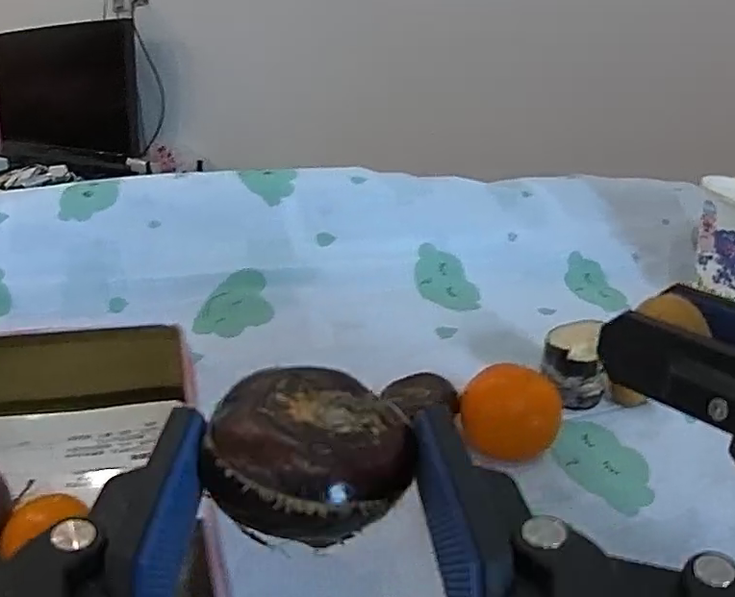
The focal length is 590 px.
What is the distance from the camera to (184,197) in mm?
399

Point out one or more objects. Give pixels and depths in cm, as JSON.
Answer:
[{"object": "pink tin", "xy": [18, 374], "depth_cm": 23.9}, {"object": "dark purple fruit", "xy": [310, 455], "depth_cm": 10.5}]

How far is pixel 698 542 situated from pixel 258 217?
1.106ft

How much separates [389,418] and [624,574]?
0.186 feet

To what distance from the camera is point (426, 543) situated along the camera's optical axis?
20.9 cm

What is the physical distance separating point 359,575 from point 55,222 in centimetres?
31.2

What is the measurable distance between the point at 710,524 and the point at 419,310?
0.224 metres

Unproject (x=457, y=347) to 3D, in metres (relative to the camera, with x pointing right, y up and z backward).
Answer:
(0.053, -0.029, -0.344)

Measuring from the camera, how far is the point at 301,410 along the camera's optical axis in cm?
11.3

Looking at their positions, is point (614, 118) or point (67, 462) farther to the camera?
point (614, 118)

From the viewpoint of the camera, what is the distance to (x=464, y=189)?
0.454 meters

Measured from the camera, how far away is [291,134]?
5.101ft

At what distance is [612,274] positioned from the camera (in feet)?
1.457

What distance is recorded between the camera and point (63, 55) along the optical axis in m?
1.619

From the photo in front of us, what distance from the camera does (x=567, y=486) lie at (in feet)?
0.791

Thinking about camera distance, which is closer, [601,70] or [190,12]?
[601,70]

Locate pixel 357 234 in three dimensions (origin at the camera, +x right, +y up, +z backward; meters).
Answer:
(-0.007, 0.046, -0.418)

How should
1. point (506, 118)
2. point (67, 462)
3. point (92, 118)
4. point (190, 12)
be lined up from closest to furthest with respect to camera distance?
point (67, 462) → point (506, 118) → point (190, 12) → point (92, 118)
